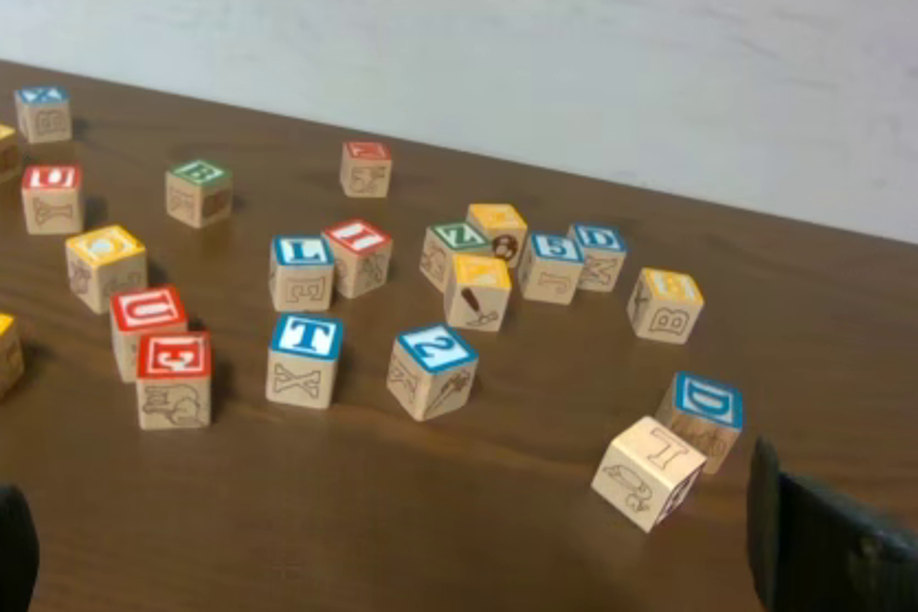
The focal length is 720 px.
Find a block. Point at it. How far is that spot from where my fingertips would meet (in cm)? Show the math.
Where the fingertips would meet: pixel (382, 550), depth ≈ 9.5 cm
Block: pixel (651, 463), depth ≈ 28.6 cm
Forward = object depth - fingertip depth = 28.6 - 9.5 = 19.1 cm
Right of the fingertips ≈ 10.8 cm
Down from the fingertips ≈ 3.6 cm
Straight-line distance = sqrt(forward^2 + right^2 + down^2) = sqrt(19.1^2 + 10.8^2 + 3.6^2) = 22.2 cm
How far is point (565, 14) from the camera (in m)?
0.532
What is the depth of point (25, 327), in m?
0.345
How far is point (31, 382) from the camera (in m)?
0.316
